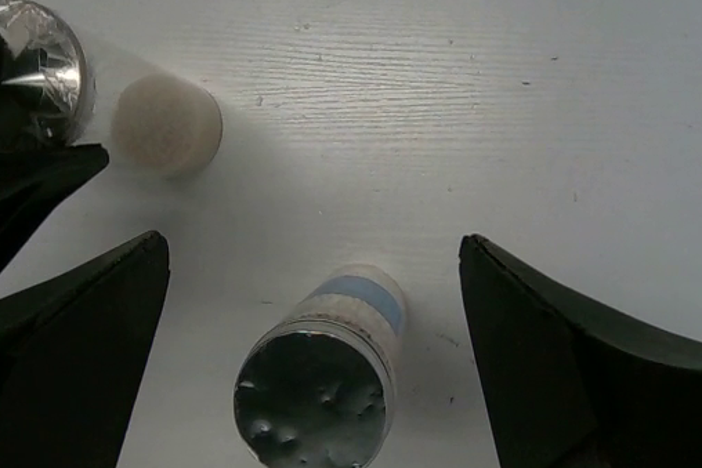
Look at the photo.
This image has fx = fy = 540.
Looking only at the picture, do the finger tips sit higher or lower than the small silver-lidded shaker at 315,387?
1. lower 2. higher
2. higher

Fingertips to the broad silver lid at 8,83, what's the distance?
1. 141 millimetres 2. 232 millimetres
1. 141 millimetres

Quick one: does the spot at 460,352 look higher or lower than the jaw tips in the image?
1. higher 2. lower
2. lower

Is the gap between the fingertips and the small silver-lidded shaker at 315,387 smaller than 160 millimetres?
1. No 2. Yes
2. Yes

